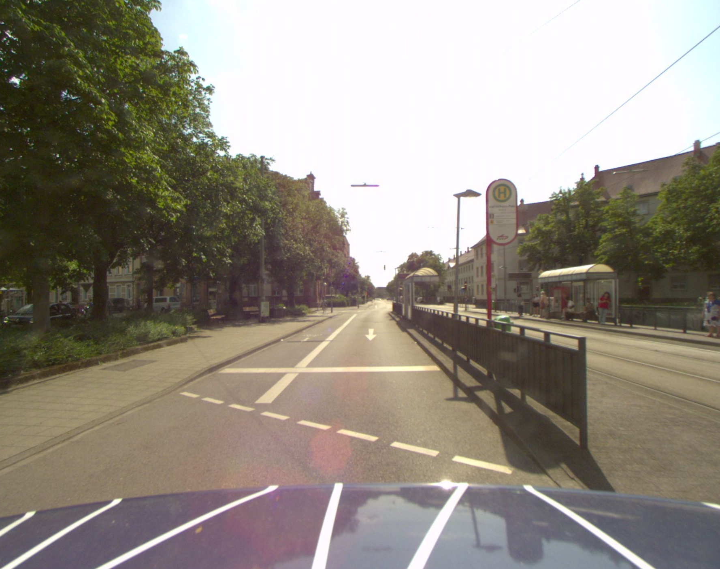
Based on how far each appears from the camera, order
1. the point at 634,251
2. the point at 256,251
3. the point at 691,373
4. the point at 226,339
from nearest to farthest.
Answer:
1. the point at 691,373
2. the point at 226,339
3. the point at 256,251
4. the point at 634,251

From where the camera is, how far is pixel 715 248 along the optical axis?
2508 cm

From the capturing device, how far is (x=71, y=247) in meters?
8.99

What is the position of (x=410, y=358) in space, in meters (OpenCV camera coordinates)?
(1.30, 1.99, 9.87)

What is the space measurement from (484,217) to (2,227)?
10793 millimetres

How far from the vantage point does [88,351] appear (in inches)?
328

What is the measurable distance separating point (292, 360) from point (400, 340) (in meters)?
5.19

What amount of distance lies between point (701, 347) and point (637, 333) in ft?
12.9

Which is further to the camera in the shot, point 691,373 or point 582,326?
point 582,326

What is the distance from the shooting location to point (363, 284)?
227 ft

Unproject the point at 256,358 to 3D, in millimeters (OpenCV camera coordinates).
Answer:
(-3065, 2163, 10579)

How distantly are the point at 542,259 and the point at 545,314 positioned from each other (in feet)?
88.2

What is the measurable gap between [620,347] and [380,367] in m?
8.42

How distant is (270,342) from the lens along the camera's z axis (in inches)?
540

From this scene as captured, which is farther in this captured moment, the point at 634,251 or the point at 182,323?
the point at 634,251

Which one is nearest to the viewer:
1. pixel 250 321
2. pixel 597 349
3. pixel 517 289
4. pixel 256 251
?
pixel 597 349

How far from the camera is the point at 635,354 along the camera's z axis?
34.9 feet

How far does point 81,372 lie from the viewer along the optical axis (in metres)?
7.39

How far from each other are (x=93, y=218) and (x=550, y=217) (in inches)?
1913

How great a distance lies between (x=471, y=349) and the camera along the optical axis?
7400 mm

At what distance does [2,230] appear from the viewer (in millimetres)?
8218

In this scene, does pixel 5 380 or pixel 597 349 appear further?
pixel 597 349

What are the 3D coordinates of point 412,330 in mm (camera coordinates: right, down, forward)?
(2262, 2062, 16389)
